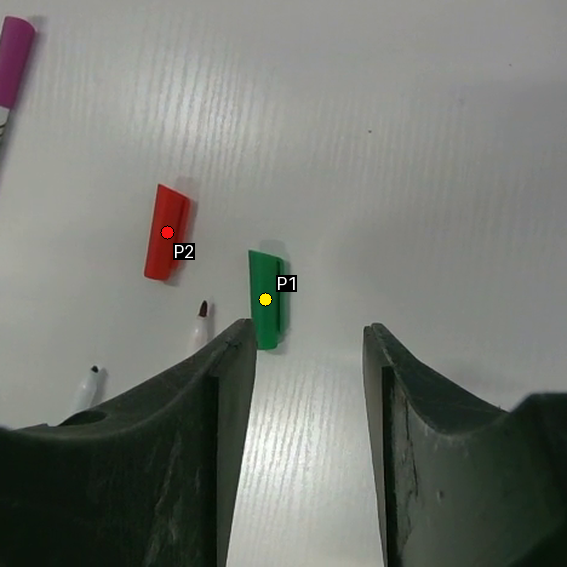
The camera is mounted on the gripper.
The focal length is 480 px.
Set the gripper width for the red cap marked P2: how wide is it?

Around 0.015 m

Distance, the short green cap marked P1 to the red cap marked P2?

Around 0.054 m

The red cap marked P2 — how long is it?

Around 0.040 m

